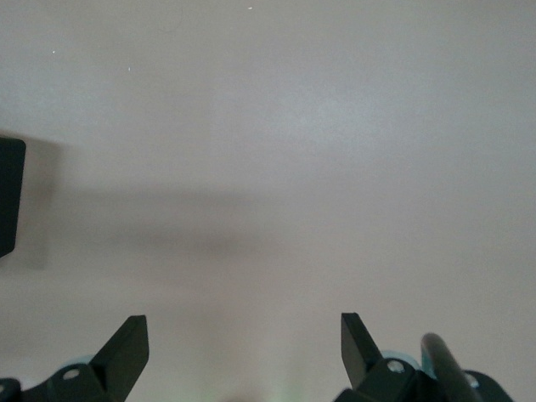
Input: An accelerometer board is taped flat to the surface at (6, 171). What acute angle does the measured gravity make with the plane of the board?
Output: 1 degree
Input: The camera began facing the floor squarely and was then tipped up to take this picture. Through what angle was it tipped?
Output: 9 degrees
